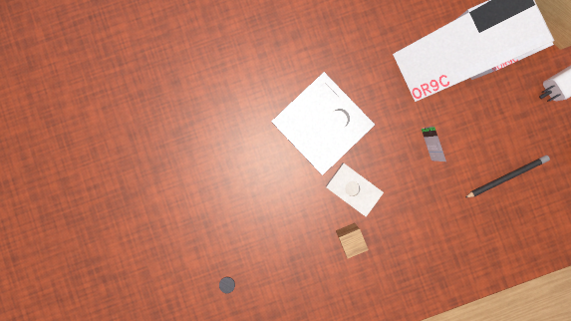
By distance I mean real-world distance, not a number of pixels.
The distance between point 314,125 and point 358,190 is 4.1 inches.
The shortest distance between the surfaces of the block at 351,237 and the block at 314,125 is 2.9 inches.
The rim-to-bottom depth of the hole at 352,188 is 0.3 inches.
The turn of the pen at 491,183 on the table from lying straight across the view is 25°.
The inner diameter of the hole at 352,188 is 0.7 inches.
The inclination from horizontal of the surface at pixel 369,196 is 0°.
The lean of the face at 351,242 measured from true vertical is 90°.
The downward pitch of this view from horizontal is 88°.
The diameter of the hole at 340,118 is 0.9 inches.
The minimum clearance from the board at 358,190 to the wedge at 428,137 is 2.9 inches.
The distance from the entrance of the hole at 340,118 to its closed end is 1.0 inches.
